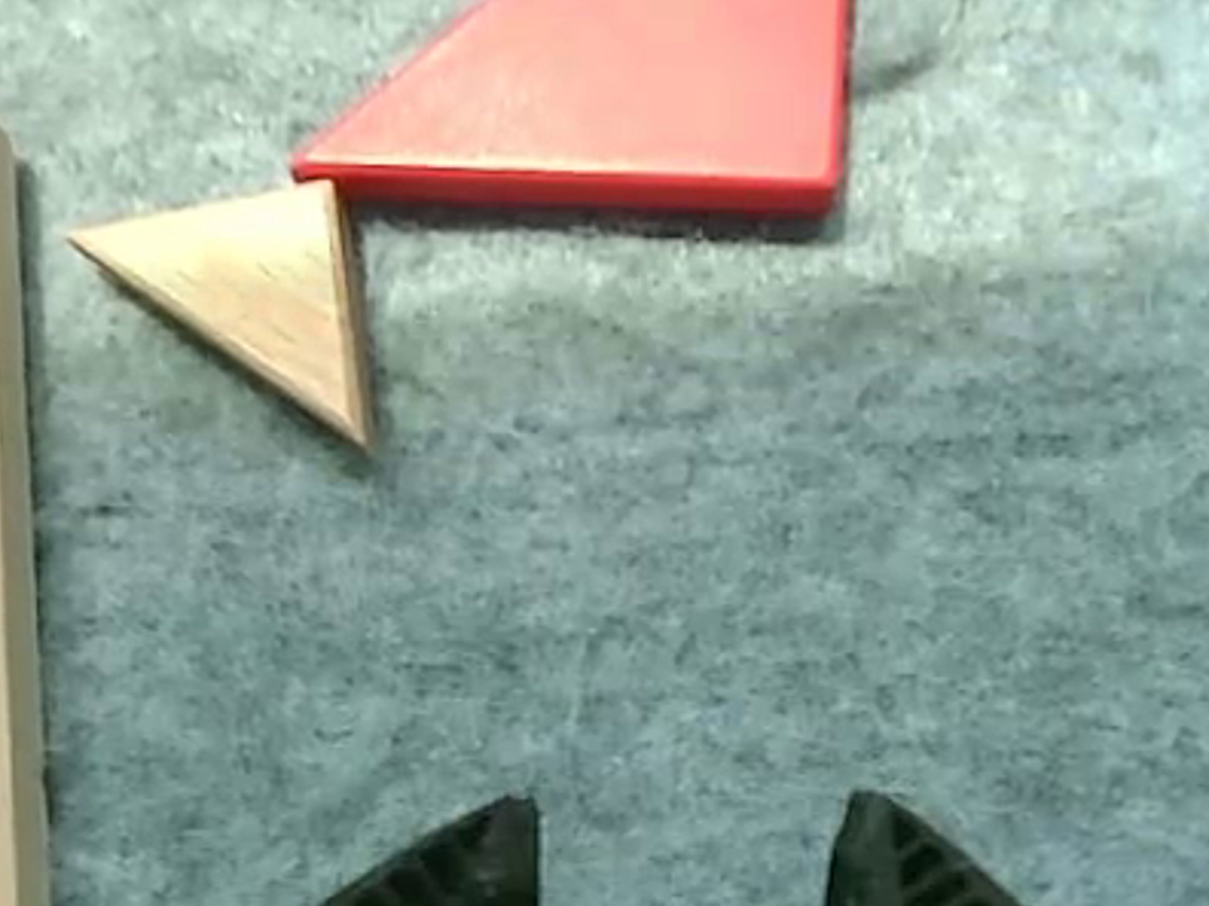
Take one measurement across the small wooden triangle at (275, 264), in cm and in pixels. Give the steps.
Real span ≈ 2.5 cm
Edge pixels: (217, 349), (331, 183)
Apparent span = √((331 - 217)² + (349 - 183)²) = 201 px
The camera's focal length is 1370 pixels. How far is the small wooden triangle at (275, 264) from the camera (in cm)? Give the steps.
Depth = focal length · real span / apparent span = 1370 · 2.5 / 201 = 17.0 cm
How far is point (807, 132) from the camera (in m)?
0.168
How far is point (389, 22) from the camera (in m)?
0.184
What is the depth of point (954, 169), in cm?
17.6
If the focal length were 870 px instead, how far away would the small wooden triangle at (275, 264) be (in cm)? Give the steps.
Depth = focal length · real span / apparent span = 870 · 2.5 / 201 = 10.8 cm
